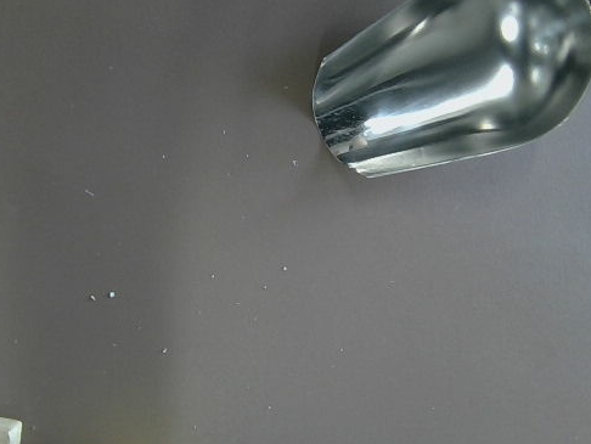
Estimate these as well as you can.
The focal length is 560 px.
The metal scoop at pixel [456, 65] and the point at [451, 271] sit about 4.9 inches from each other.
Along the camera's viewing axis, the metal scoop at pixel [456, 65] is 12.0 inches out.
The camera's distance to the point at [507, 108] comes out to 12.2 inches.
In the real scene, the point at [74, 96] and the point at [119, 434] are separated by 8.0 inches, point to point.
From the viewpoint of this photo, the point at [119, 434] is 13.6 inches away.
As far as I can tell, the point at [6, 170] is 12.7 inches from the camera.
